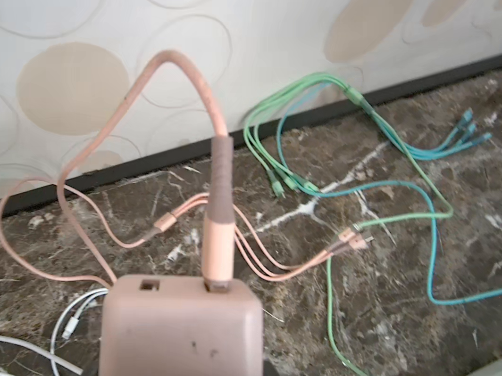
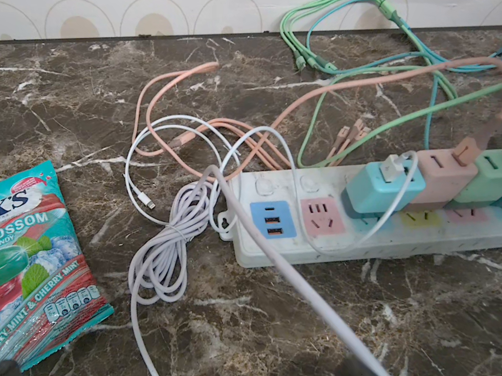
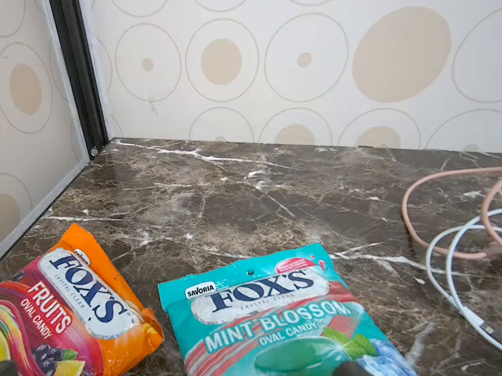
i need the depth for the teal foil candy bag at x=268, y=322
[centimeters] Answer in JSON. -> {"result_cm": 20.4}
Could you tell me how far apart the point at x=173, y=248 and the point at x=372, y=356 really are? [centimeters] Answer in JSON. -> {"result_cm": 16.8}
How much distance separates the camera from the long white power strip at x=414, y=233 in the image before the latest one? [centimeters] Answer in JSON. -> {"result_cm": 30.1}
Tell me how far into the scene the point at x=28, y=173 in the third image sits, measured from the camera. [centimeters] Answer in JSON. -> {"result_cm": 36.8}
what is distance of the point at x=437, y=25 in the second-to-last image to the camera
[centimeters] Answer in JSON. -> {"result_cm": 58.1}
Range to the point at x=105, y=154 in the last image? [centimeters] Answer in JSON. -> {"result_cm": 42.6}
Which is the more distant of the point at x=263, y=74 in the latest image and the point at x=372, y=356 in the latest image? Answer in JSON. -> {"result": "point at x=263, y=74 in the latest image"}
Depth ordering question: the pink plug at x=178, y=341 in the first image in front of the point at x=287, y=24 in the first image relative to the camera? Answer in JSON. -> {"result": true}
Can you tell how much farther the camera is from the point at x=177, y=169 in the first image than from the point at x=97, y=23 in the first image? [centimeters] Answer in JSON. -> {"result_cm": 13.7}
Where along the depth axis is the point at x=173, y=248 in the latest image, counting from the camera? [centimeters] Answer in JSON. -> {"result_cm": 28.5}
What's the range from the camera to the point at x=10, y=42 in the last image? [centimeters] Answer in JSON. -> {"result_cm": 32.8}
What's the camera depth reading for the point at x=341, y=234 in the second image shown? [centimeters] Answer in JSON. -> {"result_cm": 28.7}
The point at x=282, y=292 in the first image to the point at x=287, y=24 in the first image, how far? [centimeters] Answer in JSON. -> {"result_cm": 25.8}
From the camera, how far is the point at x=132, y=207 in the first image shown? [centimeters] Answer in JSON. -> {"result_cm": 33.9}
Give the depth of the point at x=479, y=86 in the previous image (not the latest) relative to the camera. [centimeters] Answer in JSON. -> {"result_cm": 47.9}
